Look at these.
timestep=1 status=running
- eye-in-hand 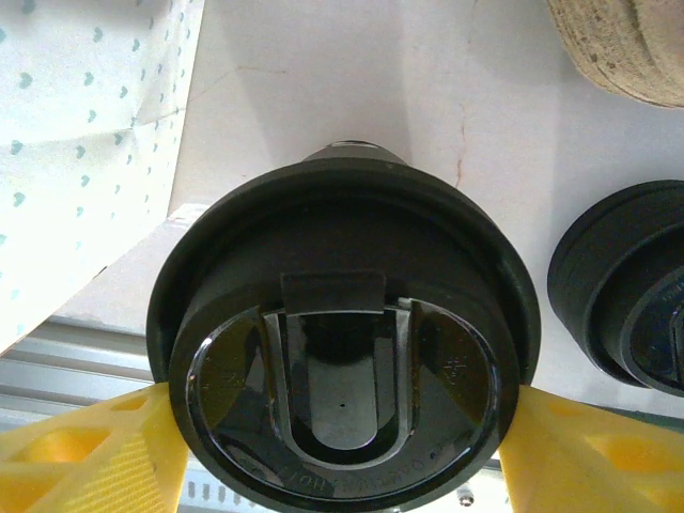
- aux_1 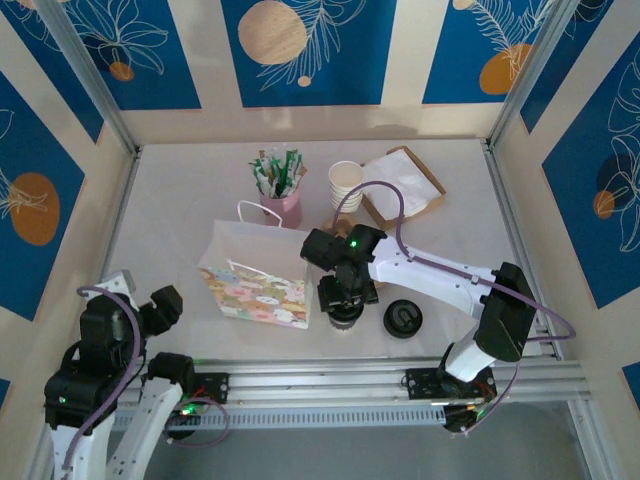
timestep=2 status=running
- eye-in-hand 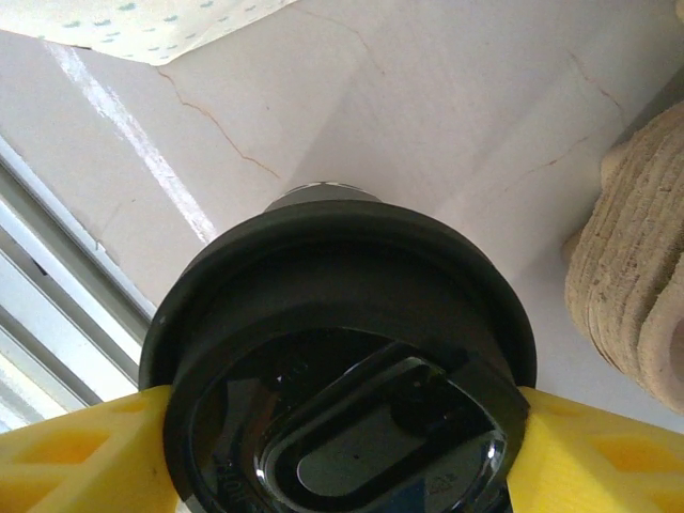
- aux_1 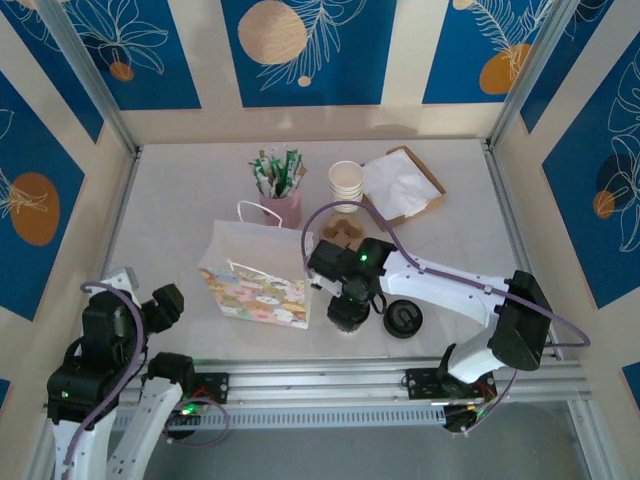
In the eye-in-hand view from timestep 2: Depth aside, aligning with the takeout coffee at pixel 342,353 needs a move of zero centimetres to the left and two centimetres up.
